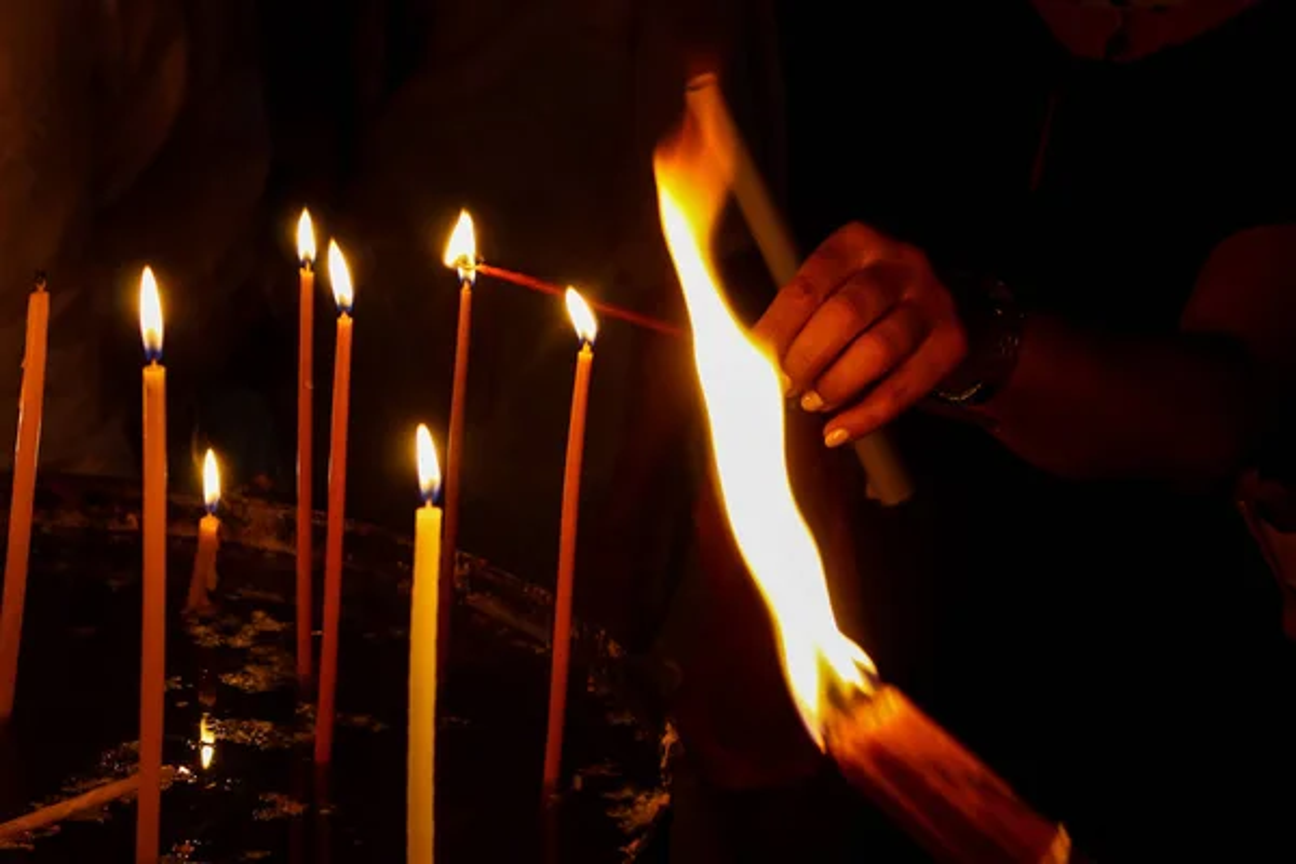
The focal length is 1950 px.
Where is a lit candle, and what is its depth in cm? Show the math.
Location: (333, 502)
Endpoints: (325, 761), (333, 243)
Apparent size = √((333 - 325)² + (761 - 243)²) = 518 px
Real size ≈ 22.0 cm
Depth = focal length × real size / apparent size = 1950 × 22.0 / 518 = 82.8 cm
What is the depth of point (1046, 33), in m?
1.138
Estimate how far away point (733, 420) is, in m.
0.667
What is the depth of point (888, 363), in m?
0.820
